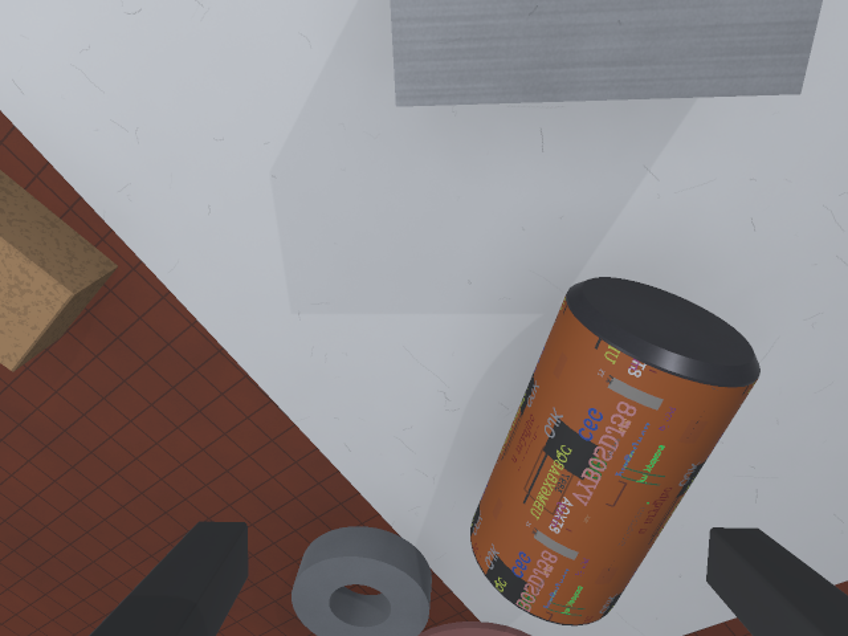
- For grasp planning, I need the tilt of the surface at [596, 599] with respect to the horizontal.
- ~21 deg
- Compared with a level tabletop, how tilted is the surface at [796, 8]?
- ~0 deg
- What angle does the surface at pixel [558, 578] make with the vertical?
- ~79 deg
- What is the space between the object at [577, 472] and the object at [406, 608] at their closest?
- ~5.1 cm
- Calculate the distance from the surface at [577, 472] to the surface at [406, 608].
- ~15.1 cm
